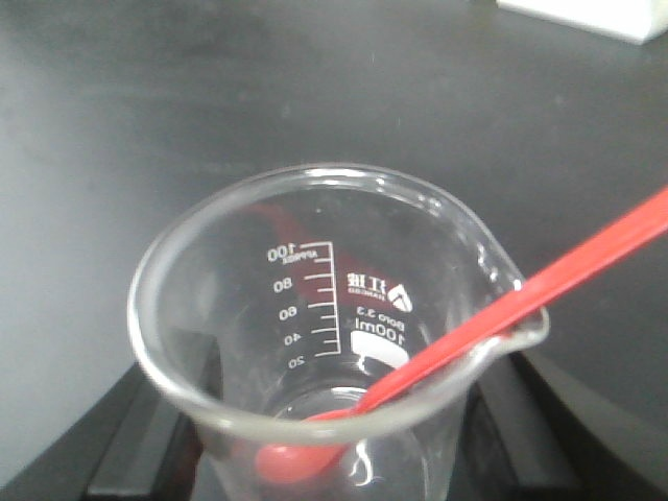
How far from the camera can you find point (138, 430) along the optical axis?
0.080 metres

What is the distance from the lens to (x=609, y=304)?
18.5 cm

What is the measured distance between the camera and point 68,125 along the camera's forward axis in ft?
1.024

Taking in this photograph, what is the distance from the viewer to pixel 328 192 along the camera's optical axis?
0.121m

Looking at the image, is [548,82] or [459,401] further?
[548,82]

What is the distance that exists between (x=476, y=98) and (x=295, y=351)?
0.666 ft

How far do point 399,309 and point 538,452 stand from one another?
0.176ft

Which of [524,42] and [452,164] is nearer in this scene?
[452,164]

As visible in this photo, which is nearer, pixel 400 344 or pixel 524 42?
pixel 400 344

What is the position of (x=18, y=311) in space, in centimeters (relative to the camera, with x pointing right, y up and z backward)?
(-12.8, -3.2, -21.2)

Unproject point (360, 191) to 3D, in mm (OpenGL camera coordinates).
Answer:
(6, 10, -120)

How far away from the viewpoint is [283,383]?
0.139 metres

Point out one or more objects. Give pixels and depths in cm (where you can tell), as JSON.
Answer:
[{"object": "beaker", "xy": [314, 314]}, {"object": "stick", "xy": [564, 276], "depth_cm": 8.0}]

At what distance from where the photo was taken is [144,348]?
0.272 ft

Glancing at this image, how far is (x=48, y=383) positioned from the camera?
180 millimetres

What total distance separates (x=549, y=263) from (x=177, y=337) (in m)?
0.144

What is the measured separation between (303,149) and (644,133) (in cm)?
16.3

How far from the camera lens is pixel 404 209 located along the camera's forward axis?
4.60 inches
